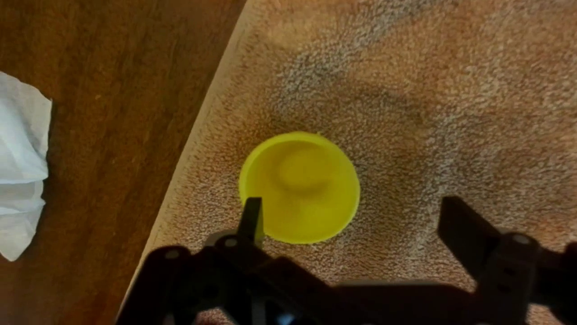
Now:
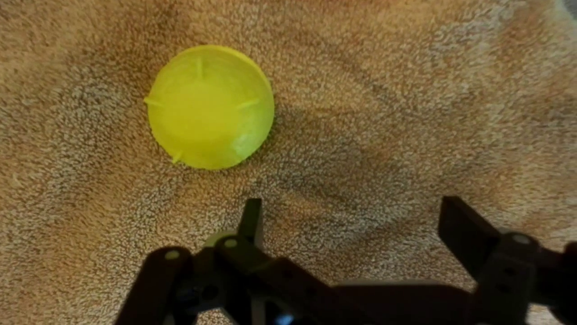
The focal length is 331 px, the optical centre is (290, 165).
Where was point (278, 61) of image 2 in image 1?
[530, 84]
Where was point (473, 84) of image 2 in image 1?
out of view
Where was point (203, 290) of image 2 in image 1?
on the gripper
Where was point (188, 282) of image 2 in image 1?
on the gripper
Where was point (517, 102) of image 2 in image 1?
out of view
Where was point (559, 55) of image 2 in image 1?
out of view
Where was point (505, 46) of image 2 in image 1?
out of view
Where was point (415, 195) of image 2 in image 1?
out of view
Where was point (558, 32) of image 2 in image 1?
out of view
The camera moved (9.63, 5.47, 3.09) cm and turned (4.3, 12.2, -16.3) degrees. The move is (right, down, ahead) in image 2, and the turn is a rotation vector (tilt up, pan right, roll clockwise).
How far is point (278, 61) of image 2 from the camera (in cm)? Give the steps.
Same point in image 1: (530, 84)
Lens distortion: small
Without the rotation = (530, 84) rotated by (-4.3, -12.2, 16.3) degrees = (443, 170)
Disparity in x = 443 - 278 = 165 px
Pixels from centre = 443 - 290 = 153 px
Depth = (focal length * move right - pixels from centre * move ahead) / disparity = (331 * 9.63 - 153 * 3.09) / 165 = (3187.53 - 472.77) / 165 = 2714.76 / 165 = 16.5 cm
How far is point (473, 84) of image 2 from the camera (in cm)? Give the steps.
Same point in image 1: out of view, so can't triangulate
Estimated depth: about 17.1 cm
